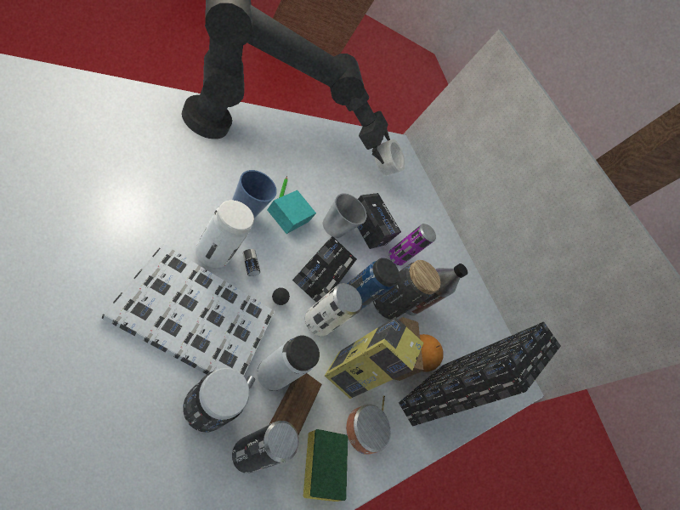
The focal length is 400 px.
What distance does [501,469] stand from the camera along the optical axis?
6.252 ft

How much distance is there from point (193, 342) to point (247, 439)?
182mm

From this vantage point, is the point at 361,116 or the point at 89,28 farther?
the point at 89,28

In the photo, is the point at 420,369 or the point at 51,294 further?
the point at 420,369

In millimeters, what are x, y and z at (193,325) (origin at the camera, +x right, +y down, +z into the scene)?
(-250, 121, 688)

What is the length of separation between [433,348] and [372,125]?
0.590m

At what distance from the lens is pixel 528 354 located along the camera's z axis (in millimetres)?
707

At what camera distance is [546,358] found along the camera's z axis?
0.732m

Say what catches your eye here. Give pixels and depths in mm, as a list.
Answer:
- box (291, 211): 917 mm
- jar (288, 363): 638 mm
- cup (256, 189): 863 mm

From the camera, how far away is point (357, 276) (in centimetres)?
87.3

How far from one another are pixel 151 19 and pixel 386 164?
72.88 inches

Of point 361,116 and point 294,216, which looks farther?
point 361,116

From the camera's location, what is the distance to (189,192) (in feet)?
2.757

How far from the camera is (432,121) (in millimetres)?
1395

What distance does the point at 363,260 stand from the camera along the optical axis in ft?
3.357

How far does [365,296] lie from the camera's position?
2.816 feet

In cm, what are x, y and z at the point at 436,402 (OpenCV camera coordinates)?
(18.8, 28.8, 78.5)

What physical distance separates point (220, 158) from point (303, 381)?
541 mm
